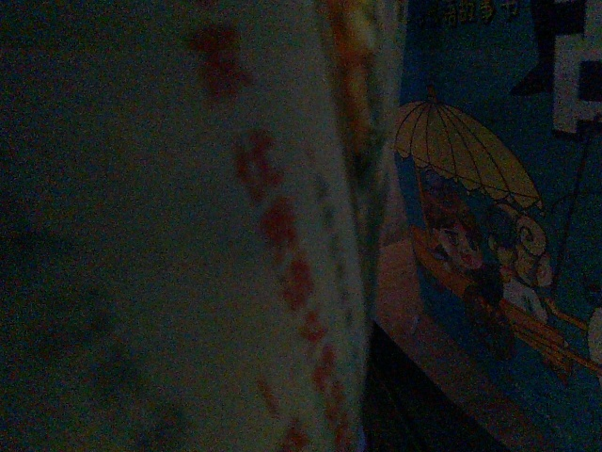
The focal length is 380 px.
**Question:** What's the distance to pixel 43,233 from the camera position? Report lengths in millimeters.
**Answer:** 45 millimeters

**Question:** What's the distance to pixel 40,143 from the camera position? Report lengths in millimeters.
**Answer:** 45 millimeters

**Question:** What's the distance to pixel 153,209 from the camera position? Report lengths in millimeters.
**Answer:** 49 millimeters

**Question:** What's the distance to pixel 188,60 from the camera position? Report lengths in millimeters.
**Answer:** 50 millimeters

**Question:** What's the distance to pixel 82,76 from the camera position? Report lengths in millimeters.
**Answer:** 46 millimeters

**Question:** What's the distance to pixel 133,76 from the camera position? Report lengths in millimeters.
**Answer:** 48 millimeters

